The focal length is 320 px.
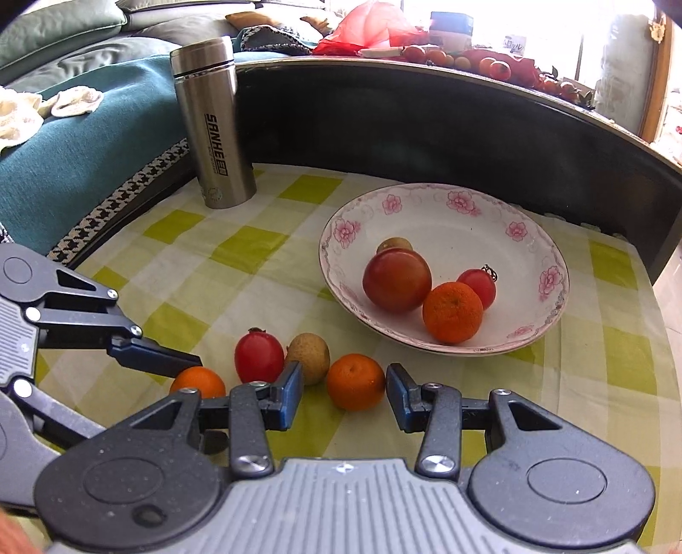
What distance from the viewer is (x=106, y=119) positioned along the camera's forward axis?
0.792ft

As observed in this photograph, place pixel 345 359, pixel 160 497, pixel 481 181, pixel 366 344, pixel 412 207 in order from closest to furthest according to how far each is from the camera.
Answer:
pixel 160 497 → pixel 345 359 → pixel 366 344 → pixel 412 207 → pixel 481 181

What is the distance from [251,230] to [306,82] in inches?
6.95

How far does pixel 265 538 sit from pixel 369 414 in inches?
5.55

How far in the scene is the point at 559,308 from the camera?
0.165 meters

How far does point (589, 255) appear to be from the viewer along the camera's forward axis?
241 millimetres

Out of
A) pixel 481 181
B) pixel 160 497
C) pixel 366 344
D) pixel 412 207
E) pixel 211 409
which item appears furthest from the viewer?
pixel 481 181

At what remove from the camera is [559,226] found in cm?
27.0

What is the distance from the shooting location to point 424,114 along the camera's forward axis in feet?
0.901

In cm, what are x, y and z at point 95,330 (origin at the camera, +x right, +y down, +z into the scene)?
(-12.1, 1.7, 11.9)

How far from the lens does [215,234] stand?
290 millimetres

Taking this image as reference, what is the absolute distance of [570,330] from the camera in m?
0.192

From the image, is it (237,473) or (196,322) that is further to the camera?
(196,322)

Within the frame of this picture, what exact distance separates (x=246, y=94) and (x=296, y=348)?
328 millimetres

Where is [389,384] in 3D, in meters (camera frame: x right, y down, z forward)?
(0.019, 0.037, 0.129)

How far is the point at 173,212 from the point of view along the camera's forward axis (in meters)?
0.327

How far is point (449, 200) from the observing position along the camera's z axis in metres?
0.271

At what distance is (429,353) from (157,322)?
0.654 ft

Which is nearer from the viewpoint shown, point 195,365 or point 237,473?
point 237,473

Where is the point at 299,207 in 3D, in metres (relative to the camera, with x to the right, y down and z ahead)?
(-0.046, -0.091, 0.315)

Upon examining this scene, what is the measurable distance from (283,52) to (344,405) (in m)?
0.762

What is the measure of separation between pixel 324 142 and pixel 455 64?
0.259 metres

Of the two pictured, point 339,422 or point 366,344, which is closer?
point 339,422
